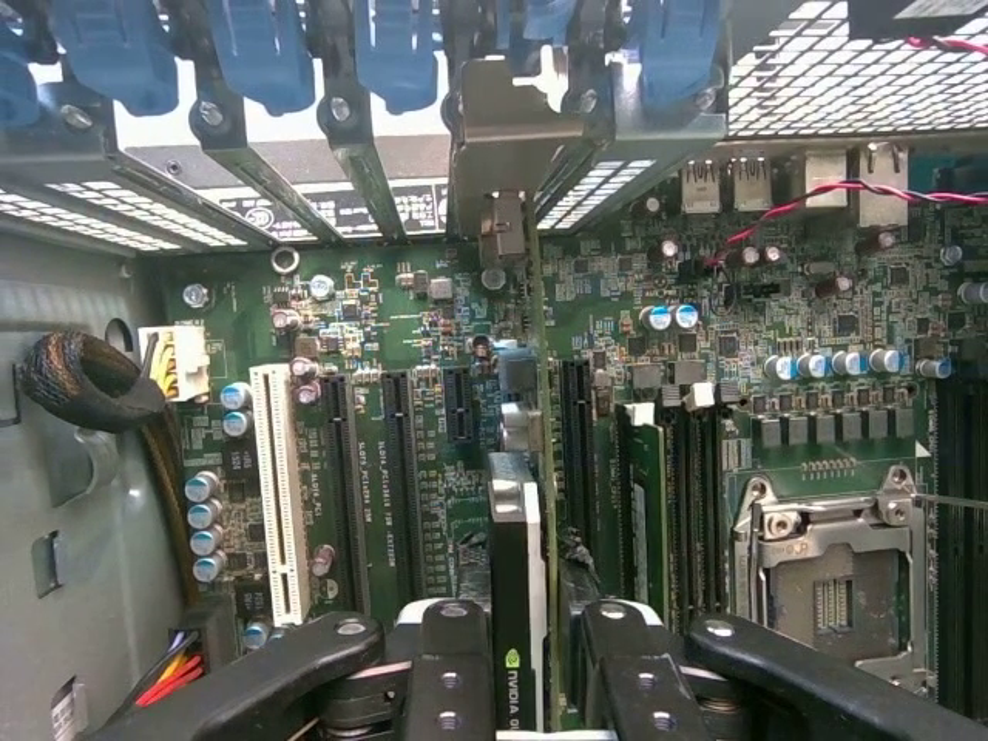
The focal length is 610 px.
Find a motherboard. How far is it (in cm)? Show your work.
Position in the image: (738, 440)
Edge pixels: (178, 407), (936, 449)
Size in pixels = √((936 - 178)² + (449 - 407)²) = 759 px
Actual size ≈ 27.6 cm
Distance from the camera = focal length · actual size / size in pixels = 610 · 27.6 / 759 = 22.2 cm
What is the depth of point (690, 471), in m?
0.217
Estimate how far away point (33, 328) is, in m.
0.147
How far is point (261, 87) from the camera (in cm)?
8.9
